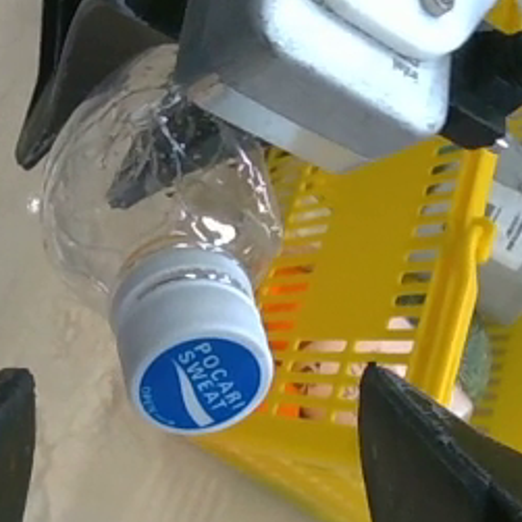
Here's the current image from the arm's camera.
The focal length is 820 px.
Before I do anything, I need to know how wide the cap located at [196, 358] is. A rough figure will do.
3 cm

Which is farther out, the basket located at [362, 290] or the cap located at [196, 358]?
the basket

